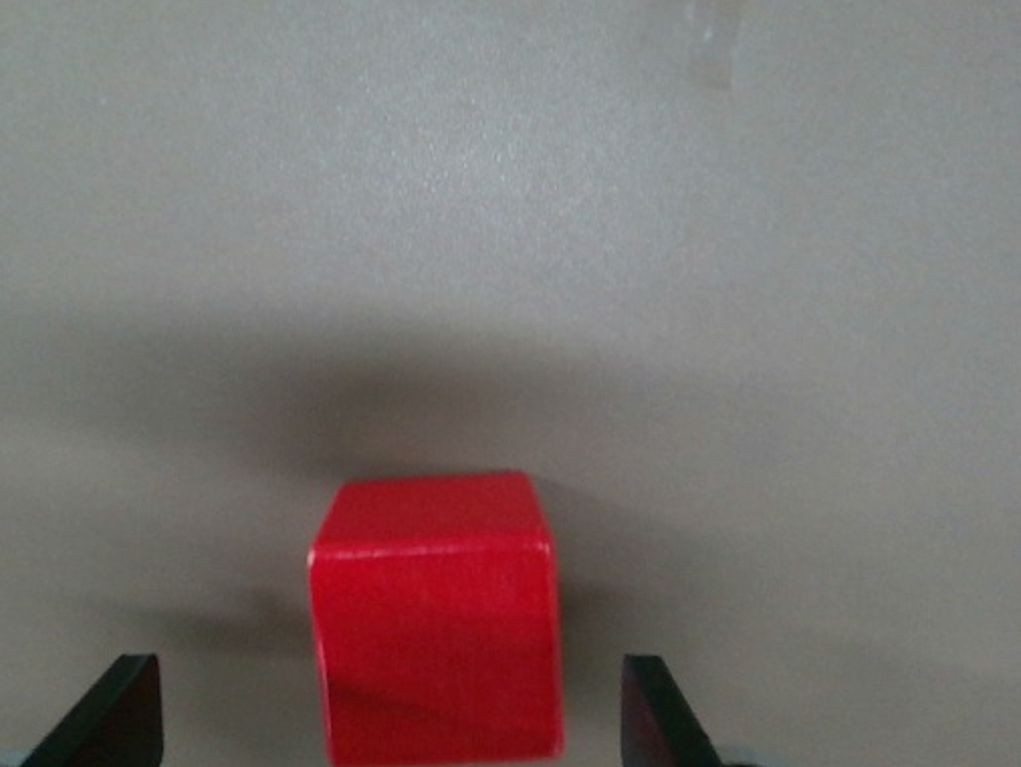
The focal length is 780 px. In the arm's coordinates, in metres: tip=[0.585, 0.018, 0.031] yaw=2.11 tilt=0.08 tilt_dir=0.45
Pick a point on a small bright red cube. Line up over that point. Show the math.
Small bright red cube: at (436, 618)
Where the gripper would land: (393, 673)
Gap right in the picture ≈ 0.010 m
Gap up in the picture ≈ 0.016 m
Picture right, in the arm's axes = (cos(yaw), sin(yaw)) = (cos(2.11), sin(2.11)) = (-0.513, 0.858)
Picture up, in the arm's axes = (-sin(yaw), cos(yaw)) = (-0.858, -0.513)
Move = gap right * picture right + gap up * picture up = 0.010 * (-0.513, 0.858) + 0.016 * (-0.858, -0.513) = (-0.019, 0.000) m
Target = tip + move = (0.585, 0.018) + (-0.019, 0.000) = (0.566, 0.018) m
Length of the move = sqrt((-0.019)^2 + 0.000^2) = 0.019 m
Lined up before the move (within 0.02 m)? 0.019 < 0.02, so yes
